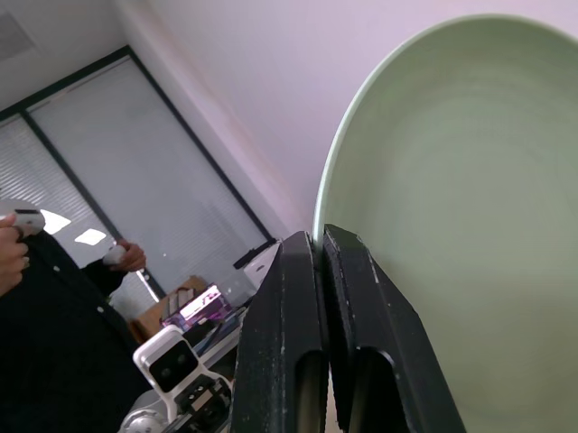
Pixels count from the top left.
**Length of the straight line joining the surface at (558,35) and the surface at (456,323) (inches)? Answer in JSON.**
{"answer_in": 4.4}

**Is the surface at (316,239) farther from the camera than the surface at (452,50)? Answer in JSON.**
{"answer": false}

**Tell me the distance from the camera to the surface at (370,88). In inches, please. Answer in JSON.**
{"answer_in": 4.3}

